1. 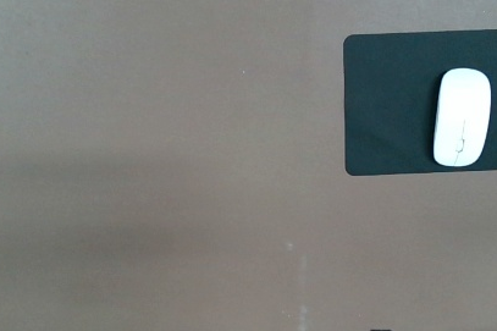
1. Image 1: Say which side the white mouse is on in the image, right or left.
right
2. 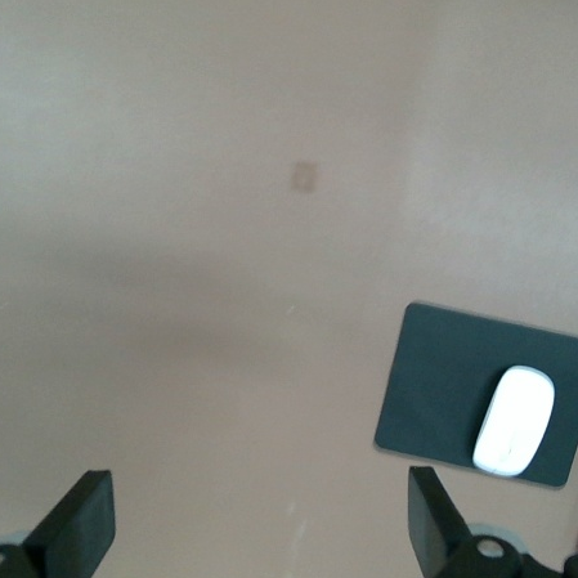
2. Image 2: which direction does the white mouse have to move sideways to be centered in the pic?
left
